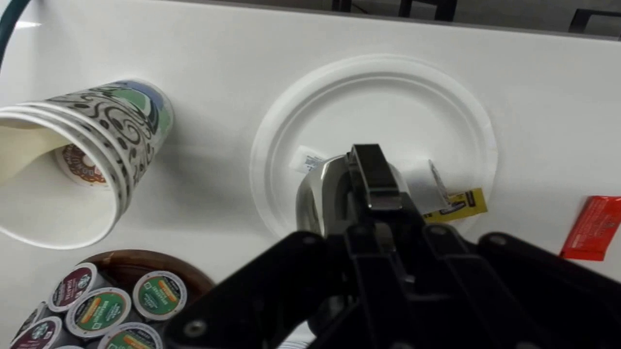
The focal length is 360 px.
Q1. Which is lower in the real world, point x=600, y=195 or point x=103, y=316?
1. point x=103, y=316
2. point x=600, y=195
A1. 2

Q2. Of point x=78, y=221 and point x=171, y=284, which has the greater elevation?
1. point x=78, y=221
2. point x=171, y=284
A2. 1

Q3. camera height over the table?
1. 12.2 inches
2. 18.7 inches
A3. 1

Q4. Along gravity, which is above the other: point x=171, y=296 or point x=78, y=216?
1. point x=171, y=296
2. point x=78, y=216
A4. 2

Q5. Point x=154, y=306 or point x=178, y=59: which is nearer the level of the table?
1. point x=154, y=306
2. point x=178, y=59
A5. 2

